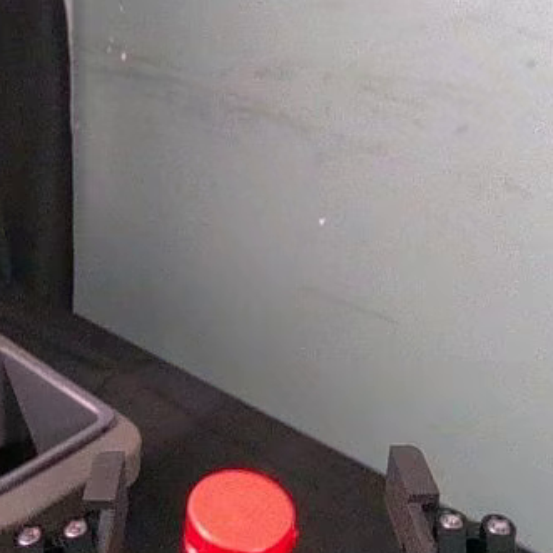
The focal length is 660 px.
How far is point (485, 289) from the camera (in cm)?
67.2
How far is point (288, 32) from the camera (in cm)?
73.1
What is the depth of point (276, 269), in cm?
82.4
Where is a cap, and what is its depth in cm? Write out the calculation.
Location: (238, 538)
Edges: (182, 538), (296, 538)
Size in pixels = 296 - 182 = 114 px
Real size ~ 3.0 cm
Distance = focal length * real size / size in pixels = 660 * 3.0 / 114 = 17.4 cm
